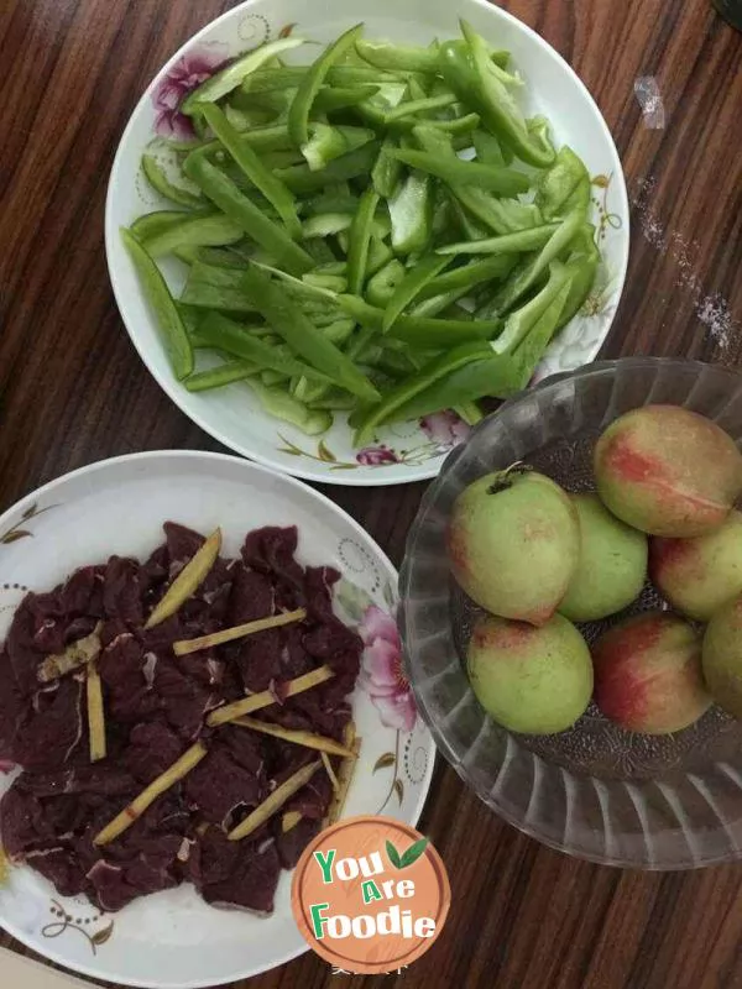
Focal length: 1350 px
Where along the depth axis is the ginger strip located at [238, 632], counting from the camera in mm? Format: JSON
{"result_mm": 607}

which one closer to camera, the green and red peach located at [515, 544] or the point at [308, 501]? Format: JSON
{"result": "green and red peach located at [515, 544]"}

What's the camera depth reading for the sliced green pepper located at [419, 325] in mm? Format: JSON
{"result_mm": 580}

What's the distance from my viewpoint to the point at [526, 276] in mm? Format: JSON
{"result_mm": 598}

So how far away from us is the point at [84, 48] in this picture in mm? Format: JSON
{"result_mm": 617}

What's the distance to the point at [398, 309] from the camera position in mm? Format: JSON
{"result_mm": 575}

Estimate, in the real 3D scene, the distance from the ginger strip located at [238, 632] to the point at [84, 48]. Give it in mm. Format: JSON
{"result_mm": 274}

